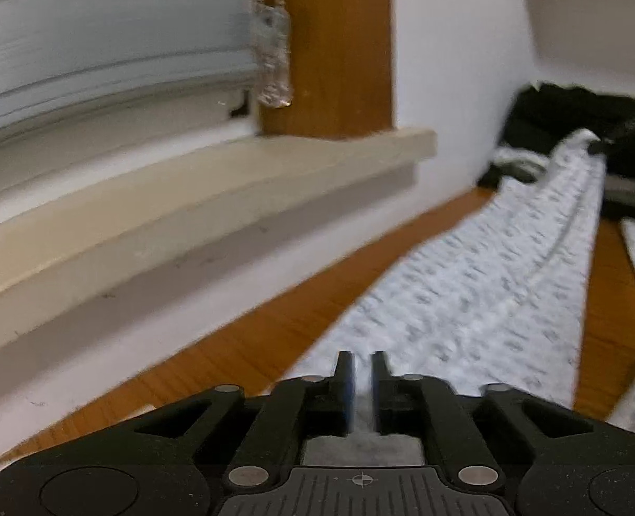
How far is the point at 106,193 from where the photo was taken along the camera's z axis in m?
0.25

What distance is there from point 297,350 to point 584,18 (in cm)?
85.0

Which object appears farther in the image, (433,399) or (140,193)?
(140,193)

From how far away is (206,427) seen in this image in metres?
0.07

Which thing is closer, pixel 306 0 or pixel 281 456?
pixel 281 456

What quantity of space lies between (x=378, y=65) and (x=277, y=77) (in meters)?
0.09

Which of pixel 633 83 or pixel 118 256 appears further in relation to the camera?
pixel 633 83

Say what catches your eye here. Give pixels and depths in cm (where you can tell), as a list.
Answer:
- wooden tabletop (260,342): 27.1 cm
- lowered blind (92,39): 21.3 cm
- pale window sill (171,201)
- white wall (453,39): 40.5 cm
- white patterned garment (485,285)

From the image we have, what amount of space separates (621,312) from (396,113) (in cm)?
28.0

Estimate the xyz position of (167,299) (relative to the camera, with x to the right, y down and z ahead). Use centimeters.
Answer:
(-10.2, 2.7, 25.0)

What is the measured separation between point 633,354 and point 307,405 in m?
0.26

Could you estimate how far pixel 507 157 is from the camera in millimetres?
548

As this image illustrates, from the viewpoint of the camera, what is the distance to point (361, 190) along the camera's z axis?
0.37 metres

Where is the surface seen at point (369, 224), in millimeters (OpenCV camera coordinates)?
(51, -34, 388)

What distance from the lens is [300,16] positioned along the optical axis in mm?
283

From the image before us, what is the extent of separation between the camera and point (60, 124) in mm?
228

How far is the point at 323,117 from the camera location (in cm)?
32.3

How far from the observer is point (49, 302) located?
0.16m
